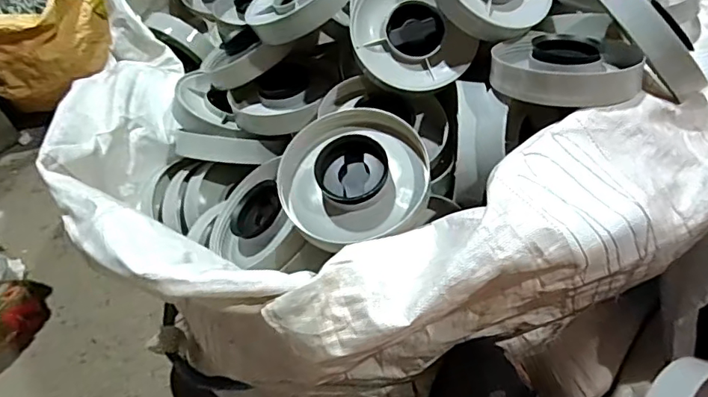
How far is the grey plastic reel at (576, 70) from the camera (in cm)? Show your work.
Endpoints: (490, 64), (642, 79)
Physical size ≈ 16.1 cm
Size in the image = √((642 - 490)² + (79 - 64)²) = 153 px
Focal length ≈ 510 px
Distance from the camera = focal length × physical size / size in the image = 510 × 16.1 / 153 = 53.7 cm
